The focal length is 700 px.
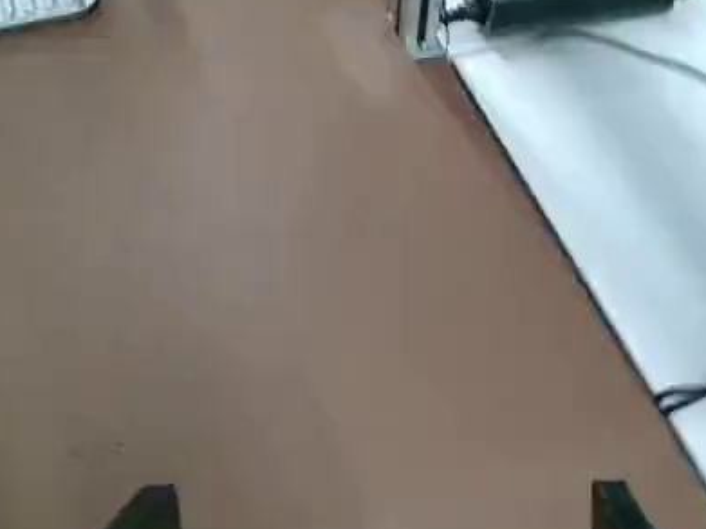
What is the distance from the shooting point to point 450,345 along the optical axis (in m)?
0.565

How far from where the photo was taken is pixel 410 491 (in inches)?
19.90

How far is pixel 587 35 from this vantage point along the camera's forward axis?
0.777 m

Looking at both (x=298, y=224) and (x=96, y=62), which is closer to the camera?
(x=298, y=224)

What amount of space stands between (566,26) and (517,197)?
268 millimetres

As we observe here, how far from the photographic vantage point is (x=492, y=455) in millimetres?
518

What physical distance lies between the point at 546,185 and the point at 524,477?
0.284 m

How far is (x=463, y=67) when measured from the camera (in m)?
0.742

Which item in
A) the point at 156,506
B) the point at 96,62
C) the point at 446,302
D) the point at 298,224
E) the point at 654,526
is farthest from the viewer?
the point at 96,62

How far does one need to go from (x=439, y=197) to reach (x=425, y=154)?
0.053 metres

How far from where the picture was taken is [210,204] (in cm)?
63.5

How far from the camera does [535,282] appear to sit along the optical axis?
23.49 inches

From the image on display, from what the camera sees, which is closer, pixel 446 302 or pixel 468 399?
pixel 468 399

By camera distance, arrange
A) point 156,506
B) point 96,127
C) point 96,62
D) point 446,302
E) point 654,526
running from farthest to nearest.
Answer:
point 96,62 → point 96,127 → point 446,302 → point 654,526 → point 156,506

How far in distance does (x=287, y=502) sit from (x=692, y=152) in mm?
519

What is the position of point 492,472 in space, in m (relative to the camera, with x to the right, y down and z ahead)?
(0.103, 0.153, 0.512)

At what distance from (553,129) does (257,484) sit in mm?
444

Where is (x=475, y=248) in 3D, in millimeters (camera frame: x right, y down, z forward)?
(110, -15, 614)

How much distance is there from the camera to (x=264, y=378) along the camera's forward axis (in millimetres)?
551

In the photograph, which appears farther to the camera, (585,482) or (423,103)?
(423,103)

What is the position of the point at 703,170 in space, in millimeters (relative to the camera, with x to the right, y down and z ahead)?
(356, -96, 674)

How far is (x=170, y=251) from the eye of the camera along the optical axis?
0.609 metres

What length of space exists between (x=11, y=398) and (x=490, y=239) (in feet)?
1.305
